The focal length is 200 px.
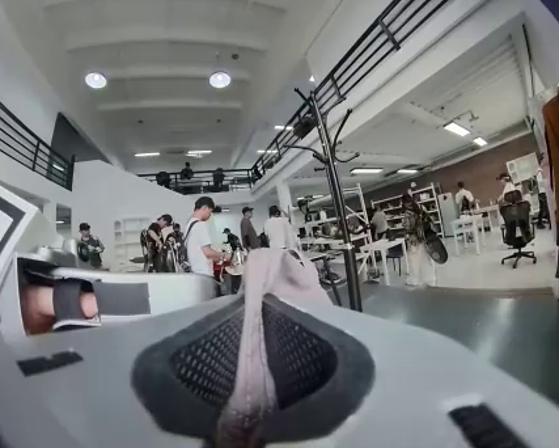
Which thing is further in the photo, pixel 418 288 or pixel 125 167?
pixel 125 167

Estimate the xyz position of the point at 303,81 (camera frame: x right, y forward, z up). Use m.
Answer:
(0.732, 4.585, 3.831)

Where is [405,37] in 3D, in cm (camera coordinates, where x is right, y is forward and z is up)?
(172.4, 168.6, 230.6)

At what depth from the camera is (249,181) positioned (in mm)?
7441

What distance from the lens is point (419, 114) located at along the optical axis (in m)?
2.673

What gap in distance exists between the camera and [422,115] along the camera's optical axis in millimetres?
2714

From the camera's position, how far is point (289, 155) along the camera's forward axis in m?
4.413

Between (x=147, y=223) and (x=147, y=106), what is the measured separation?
4.262 m

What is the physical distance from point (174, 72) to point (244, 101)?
276.6cm

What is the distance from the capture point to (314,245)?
4.670 meters

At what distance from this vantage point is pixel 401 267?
3.945m

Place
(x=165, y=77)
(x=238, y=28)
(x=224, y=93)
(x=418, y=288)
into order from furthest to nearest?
(x=224, y=93) > (x=165, y=77) > (x=238, y=28) > (x=418, y=288)

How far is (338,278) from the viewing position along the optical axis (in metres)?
3.505

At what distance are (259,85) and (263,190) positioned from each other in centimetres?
342.3

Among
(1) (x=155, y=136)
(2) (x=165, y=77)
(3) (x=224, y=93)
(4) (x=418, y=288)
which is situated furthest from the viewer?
(1) (x=155, y=136)

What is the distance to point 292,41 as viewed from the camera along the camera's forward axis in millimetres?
3598

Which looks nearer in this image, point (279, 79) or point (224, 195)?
point (279, 79)

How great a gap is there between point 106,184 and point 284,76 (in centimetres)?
568.5

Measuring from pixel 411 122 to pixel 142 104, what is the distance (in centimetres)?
778.1

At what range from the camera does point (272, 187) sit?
571.4cm

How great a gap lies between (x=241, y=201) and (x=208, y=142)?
144.54 inches

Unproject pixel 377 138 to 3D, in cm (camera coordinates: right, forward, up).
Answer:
(209.8, 373.4, 173.3)

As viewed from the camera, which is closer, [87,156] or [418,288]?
[418,288]
